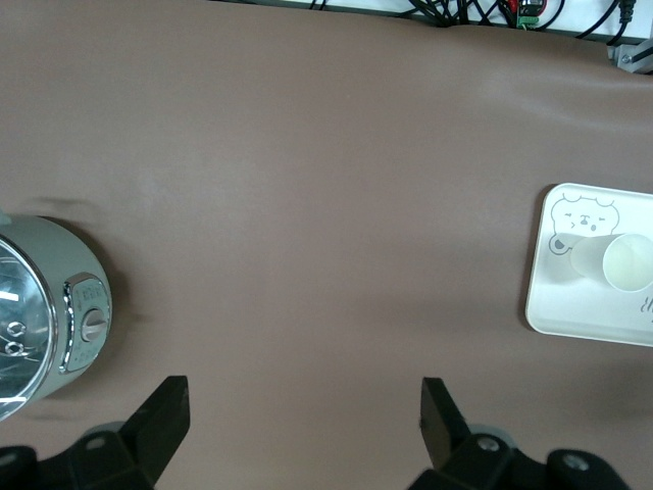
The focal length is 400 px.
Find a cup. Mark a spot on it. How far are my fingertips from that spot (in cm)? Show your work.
Where the fingertips would meet: at (304, 399), depth ≈ 16.4 cm
Cup: at (617, 260), depth ≈ 49.5 cm
Forward = object depth - fingertip depth = 49.5 - 16.4 = 33.1 cm
Right of the fingertips ≈ 37.4 cm
Down from the fingertips ≈ -4.8 cm
Straight-line distance = √(forward² + right² + down²) = √(33.1² + 37.4² + (-4.8)²) = 50.2 cm
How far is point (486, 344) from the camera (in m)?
0.586
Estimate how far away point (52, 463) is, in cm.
10.6
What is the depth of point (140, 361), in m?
0.576
